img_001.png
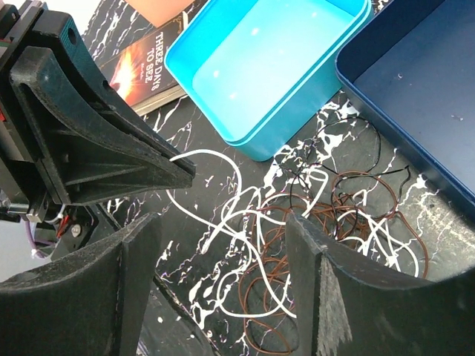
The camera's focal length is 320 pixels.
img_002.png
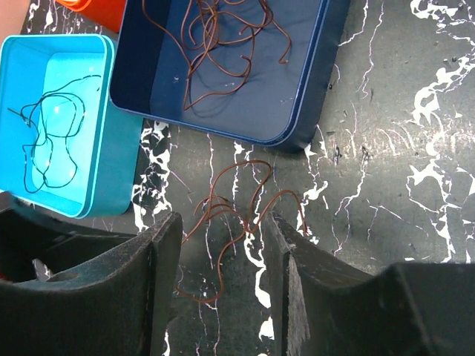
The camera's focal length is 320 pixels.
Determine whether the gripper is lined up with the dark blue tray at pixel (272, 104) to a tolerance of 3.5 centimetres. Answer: No.
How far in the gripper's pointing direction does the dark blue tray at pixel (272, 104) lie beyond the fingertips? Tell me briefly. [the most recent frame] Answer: 15.3 centimetres along the approach axis.
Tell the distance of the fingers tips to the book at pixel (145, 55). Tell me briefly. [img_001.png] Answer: The book at pixel (145, 55) is 44.0 centimetres away.
